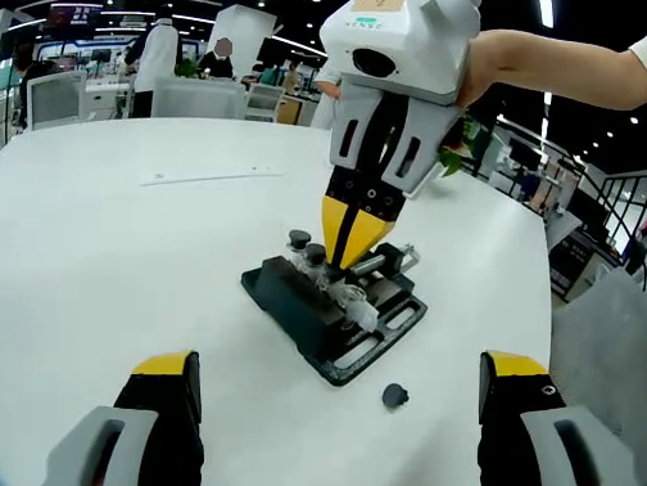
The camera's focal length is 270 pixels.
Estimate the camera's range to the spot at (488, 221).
71 centimetres
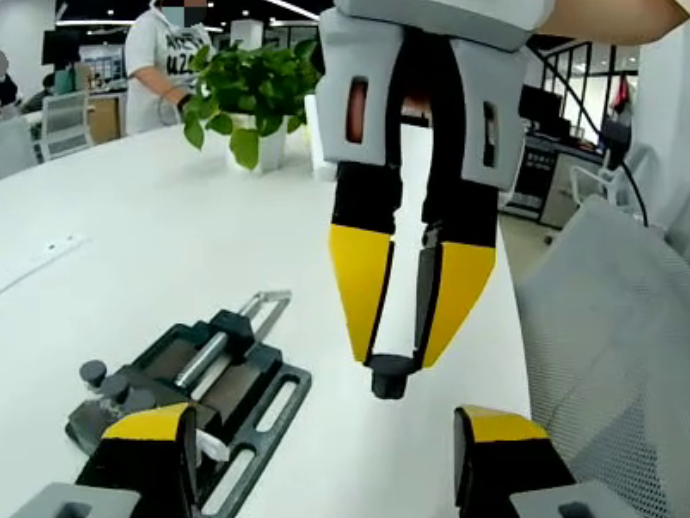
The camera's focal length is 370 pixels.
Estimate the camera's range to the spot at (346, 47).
12 centimetres
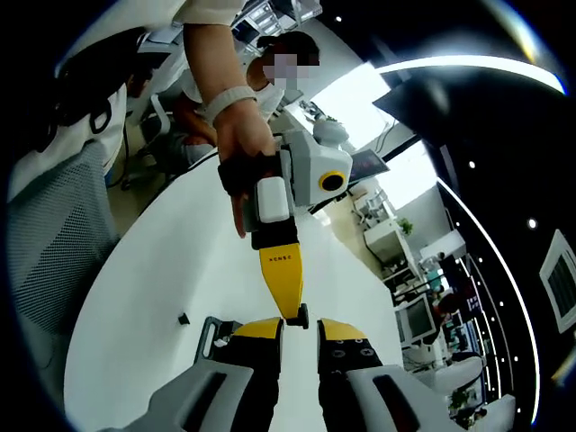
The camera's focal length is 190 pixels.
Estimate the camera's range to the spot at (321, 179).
18 centimetres
